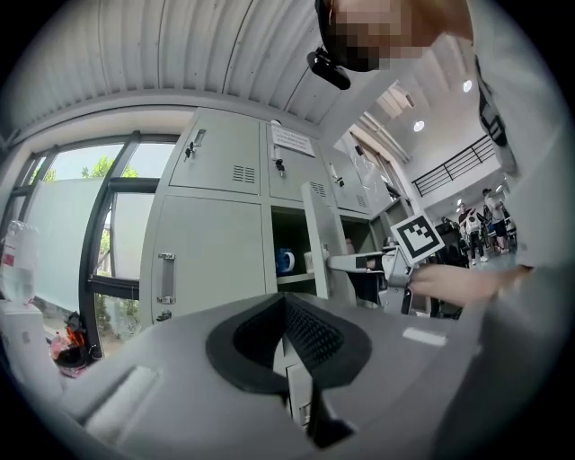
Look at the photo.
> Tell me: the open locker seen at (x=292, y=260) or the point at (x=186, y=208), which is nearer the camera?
point at (x=186, y=208)
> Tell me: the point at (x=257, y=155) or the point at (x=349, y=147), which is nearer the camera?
point at (x=257, y=155)
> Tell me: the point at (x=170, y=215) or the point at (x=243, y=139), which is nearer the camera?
point at (x=170, y=215)
